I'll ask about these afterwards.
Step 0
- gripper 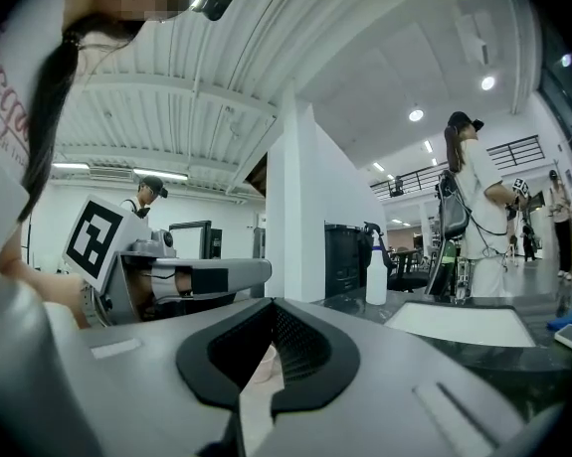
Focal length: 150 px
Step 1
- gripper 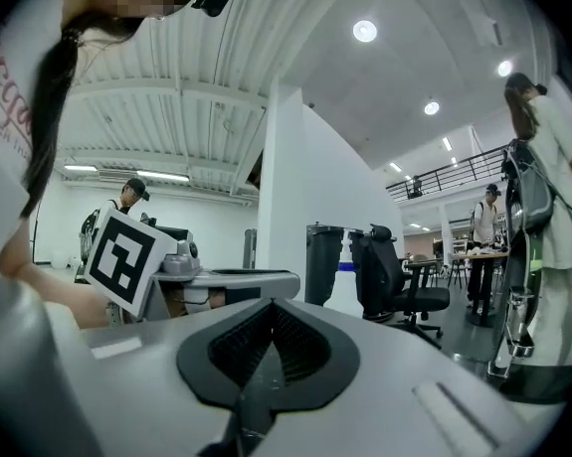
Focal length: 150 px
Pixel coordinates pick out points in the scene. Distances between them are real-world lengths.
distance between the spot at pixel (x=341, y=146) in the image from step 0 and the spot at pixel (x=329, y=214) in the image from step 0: 5.4m
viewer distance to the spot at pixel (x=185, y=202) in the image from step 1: 3.5m
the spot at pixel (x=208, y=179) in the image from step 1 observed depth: 3.3m
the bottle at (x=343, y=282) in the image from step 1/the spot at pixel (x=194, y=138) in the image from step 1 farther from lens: The spot at pixel (x=194, y=138) in the image from step 1
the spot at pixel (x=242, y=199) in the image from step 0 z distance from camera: 4.0m
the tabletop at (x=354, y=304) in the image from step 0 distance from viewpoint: 0.5m
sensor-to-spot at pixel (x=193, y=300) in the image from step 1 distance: 0.1m
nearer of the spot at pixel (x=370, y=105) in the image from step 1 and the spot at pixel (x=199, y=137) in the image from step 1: The spot at pixel (x=199, y=137) in the image from step 1
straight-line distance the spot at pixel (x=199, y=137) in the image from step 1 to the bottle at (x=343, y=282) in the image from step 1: 2.7m
